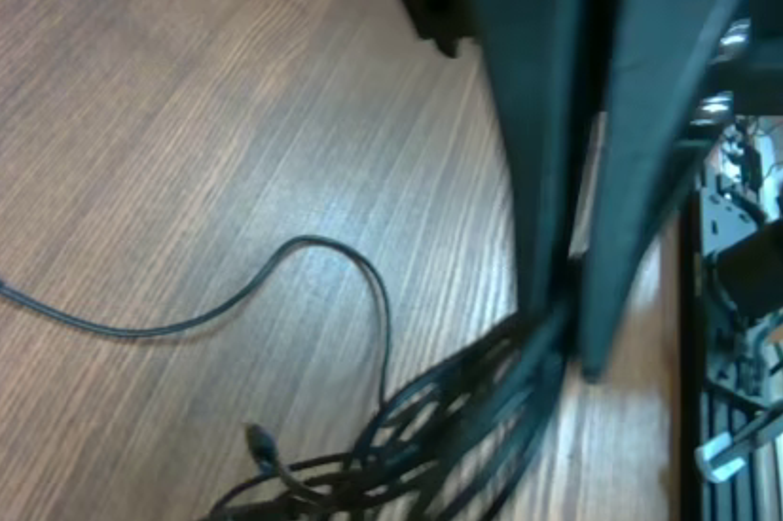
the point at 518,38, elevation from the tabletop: 24.7 cm.
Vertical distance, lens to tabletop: 30.4 cm.
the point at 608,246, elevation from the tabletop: 24.0 cm.
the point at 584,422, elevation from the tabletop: 0.0 cm.
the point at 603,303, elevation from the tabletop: 23.4 cm.
